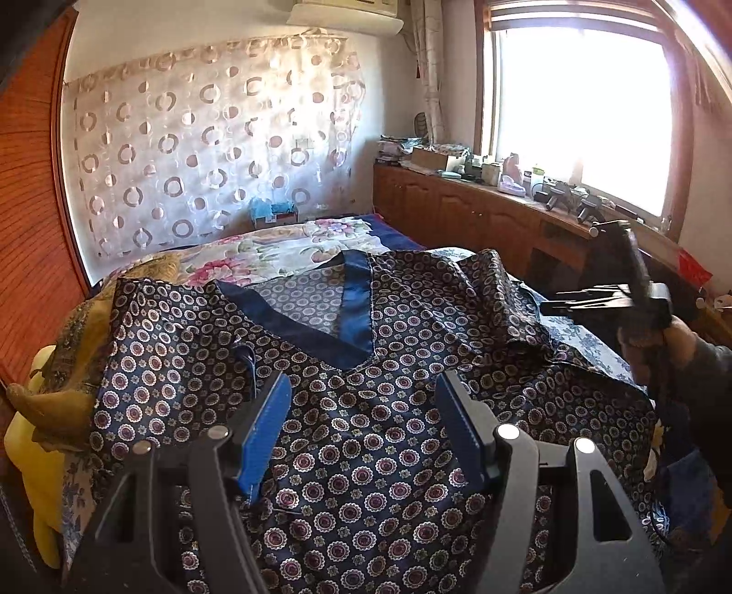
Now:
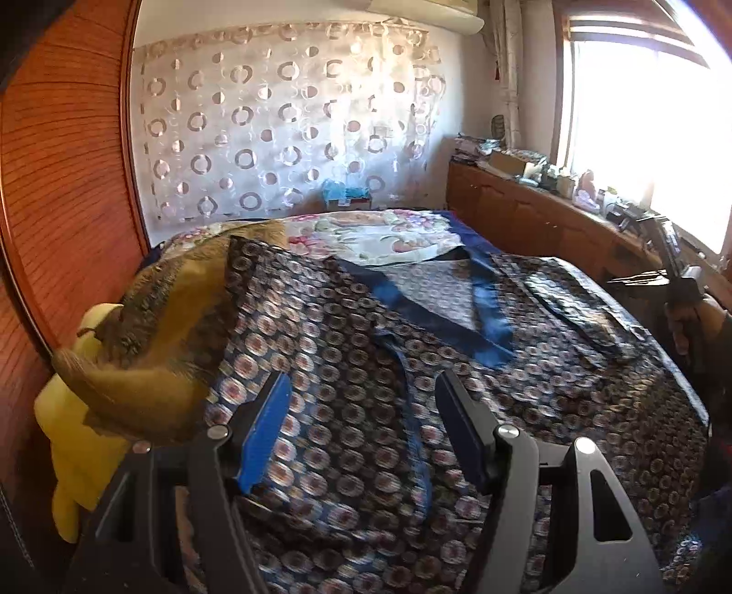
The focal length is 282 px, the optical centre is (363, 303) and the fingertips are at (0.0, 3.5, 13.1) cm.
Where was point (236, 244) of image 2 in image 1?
[120, 285]
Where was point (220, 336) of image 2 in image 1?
[105, 360]
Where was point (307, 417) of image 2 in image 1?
[172, 420]
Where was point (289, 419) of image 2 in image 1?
[157, 421]
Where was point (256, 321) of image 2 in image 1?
[128, 346]
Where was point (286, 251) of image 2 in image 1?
[169, 283]
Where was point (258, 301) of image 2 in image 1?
[130, 330]
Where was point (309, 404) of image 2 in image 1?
[174, 410]
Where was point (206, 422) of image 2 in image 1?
[95, 424]
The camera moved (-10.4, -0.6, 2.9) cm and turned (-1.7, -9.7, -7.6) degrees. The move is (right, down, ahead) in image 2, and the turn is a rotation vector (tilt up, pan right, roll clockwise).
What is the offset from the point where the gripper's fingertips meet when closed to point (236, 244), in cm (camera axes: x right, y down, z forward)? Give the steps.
In image 1: (120, 285)
Lens distortion: too large to triangulate
Depth ≈ 22.9 cm
Right of the camera ≈ -11.3 cm
Down from the camera ≈ -5.2 cm
From the fingertips = (right, down, depth) − fingertips = (-11.3, -5.2, 22.9) − (0.0, 3.5, 13.1) = (-11.3, -8.7, 9.8) cm
Would closing now pinch that exact spot? no
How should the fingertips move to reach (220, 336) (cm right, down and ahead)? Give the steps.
In image 1: (105, 360)
Lens distortion: too large to triangulate
Depth ≈ 17.8 cm
Right of the camera ≈ -10.0 cm
Down from the camera ≈ 2.3 cm
From the fingertips = (right, down, depth) − fingertips = (-10.0, 2.3, 17.8) − (0.0, 3.5, 13.1) = (-10.0, -1.2, 4.7) cm
Would closing now pinch that exact spot? no
